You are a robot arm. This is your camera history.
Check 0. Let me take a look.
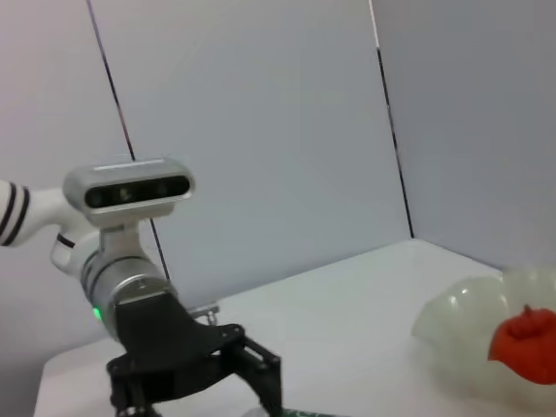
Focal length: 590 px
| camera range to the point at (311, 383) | 24 inches. |
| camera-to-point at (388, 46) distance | 35 inches. |
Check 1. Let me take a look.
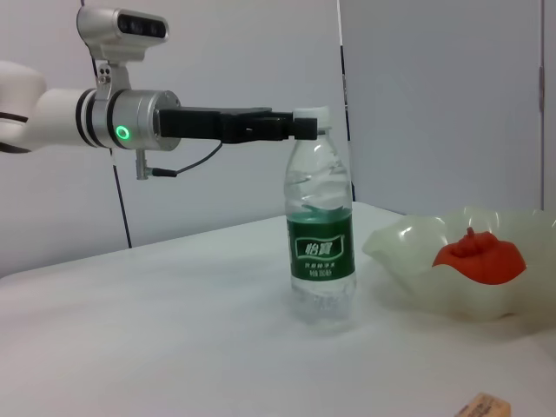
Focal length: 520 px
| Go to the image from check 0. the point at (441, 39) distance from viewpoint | 30 inches. |
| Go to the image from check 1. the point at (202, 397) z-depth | 16 inches. |
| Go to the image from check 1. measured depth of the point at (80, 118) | 19 inches. |
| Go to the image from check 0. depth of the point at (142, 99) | 33 inches. |
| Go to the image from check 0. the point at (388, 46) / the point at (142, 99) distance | 15 inches. |
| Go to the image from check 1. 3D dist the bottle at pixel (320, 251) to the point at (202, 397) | 6 inches. |
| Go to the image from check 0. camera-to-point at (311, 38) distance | 35 inches. |
